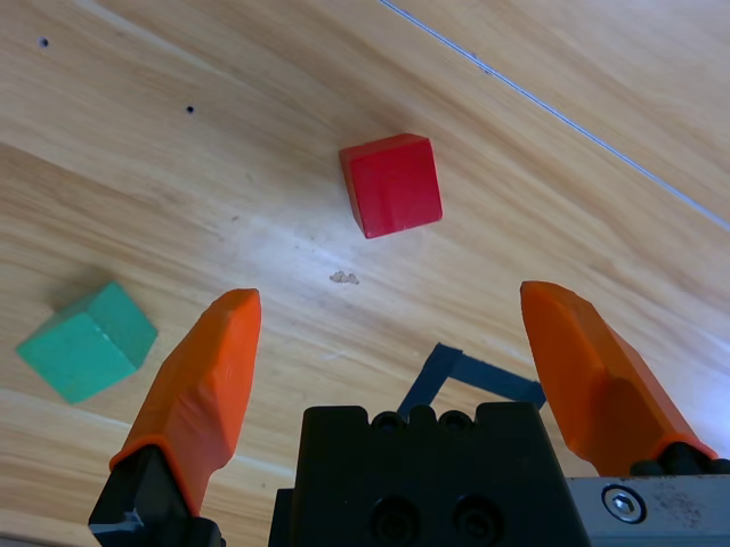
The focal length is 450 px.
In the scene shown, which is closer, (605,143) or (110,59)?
(110,59)

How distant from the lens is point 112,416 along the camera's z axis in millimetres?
278

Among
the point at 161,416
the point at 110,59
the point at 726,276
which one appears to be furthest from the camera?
the point at 726,276

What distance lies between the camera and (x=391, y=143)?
222mm

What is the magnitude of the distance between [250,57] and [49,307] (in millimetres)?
175

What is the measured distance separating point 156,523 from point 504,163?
0.241 meters

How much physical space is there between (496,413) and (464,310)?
0.694 ft

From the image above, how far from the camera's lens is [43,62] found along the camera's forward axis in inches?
8.12

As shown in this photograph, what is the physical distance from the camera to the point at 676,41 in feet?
0.814

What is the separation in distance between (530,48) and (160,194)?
0.694 feet

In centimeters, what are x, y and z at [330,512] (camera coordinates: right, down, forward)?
(-0.5, 3.5, 6.6)

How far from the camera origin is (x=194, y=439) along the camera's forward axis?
3.81 inches

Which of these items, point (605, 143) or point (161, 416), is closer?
point (161, 416)

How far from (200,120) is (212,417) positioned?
6.79 inches

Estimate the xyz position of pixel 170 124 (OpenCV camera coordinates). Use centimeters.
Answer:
(-9.7, -7.7, 22.4)

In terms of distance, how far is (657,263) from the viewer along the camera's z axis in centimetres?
29.9

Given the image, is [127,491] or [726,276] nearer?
[127,491]

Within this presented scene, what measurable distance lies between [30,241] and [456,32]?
248mm

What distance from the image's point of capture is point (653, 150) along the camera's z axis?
0.270 metres

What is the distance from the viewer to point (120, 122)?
22.0cm

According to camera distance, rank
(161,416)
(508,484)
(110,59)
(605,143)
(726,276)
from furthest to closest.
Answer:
(726,276)
(605,143)
(110,59)
(161,416)
(508,484)

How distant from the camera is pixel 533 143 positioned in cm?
25.6

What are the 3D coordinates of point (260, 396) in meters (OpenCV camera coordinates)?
(-0.067, 0.077, 0.289)
